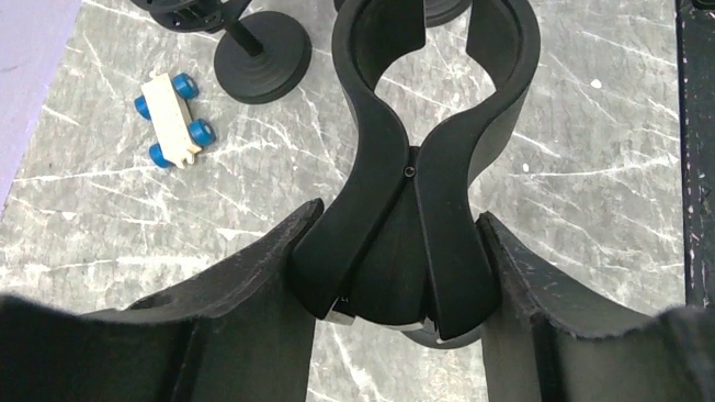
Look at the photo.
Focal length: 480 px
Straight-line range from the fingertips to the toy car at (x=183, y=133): 41.2 centimetres.
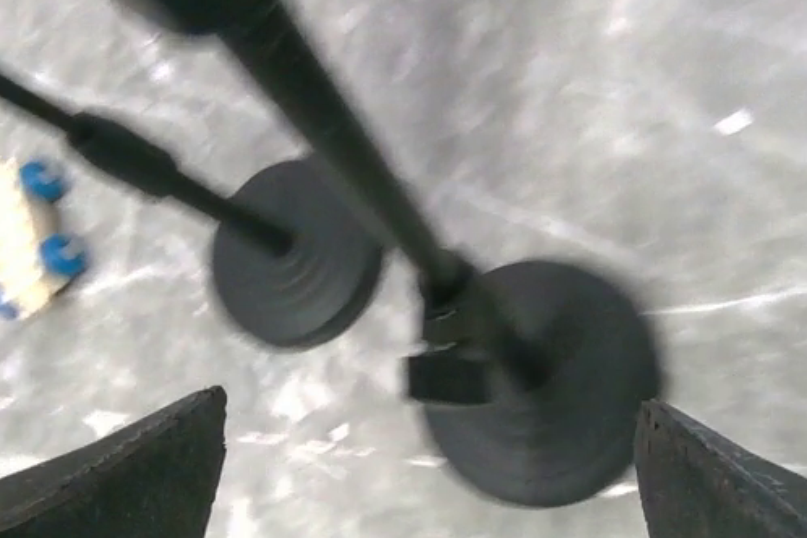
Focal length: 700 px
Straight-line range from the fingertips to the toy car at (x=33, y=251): 39.2 centimetres.
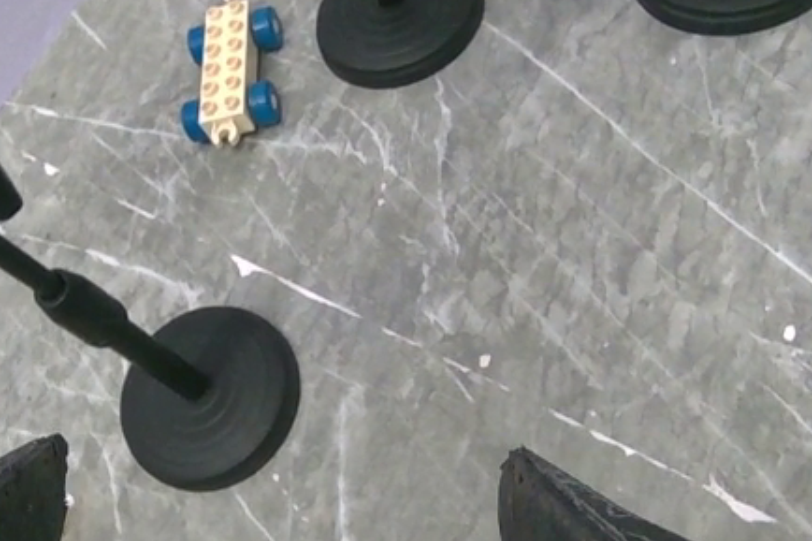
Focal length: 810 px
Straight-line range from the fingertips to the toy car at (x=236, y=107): 40.8 centimetres.
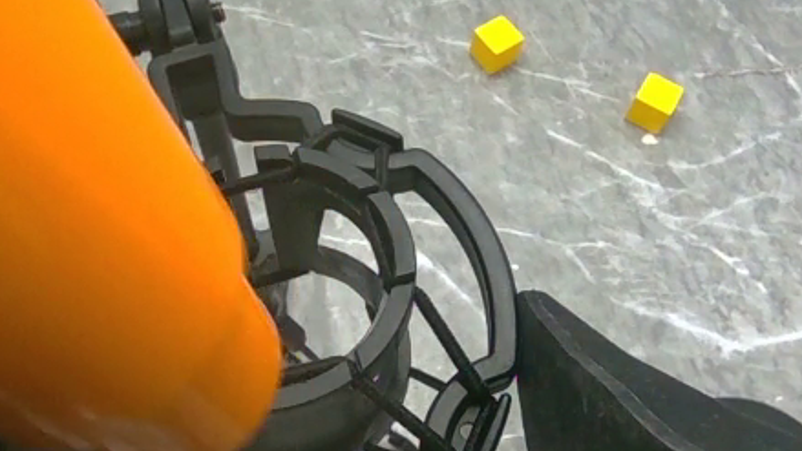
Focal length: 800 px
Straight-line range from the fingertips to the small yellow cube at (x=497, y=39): 42.6 centimetres.
